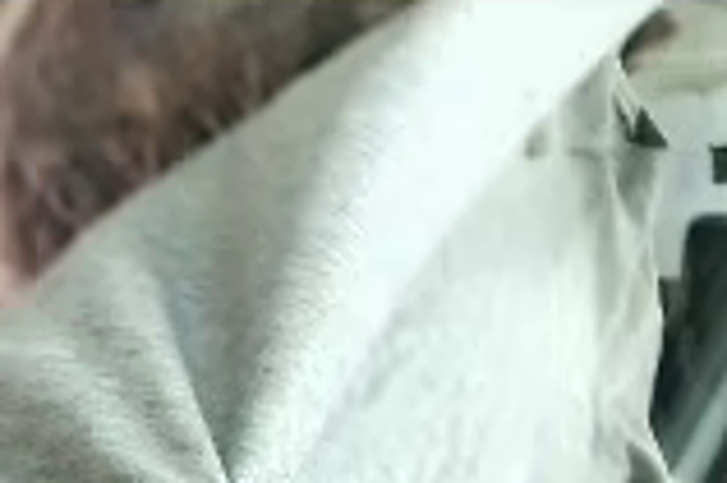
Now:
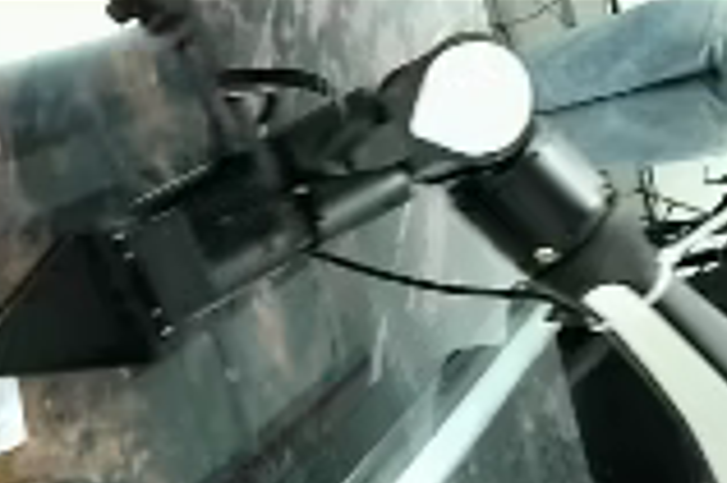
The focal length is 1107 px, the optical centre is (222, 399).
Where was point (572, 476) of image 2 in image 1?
out of view
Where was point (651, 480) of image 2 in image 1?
out of view
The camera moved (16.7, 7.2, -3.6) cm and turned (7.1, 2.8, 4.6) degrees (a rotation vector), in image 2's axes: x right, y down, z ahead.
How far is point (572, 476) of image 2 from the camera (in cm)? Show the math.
Match in image 1: out of view, so can't triangulate
Estimated depth ≈ 122.3 cm
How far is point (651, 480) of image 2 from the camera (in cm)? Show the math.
Match in image 1: out of view, so can't triangulate
Estimated depth ≈ 168.1 cm
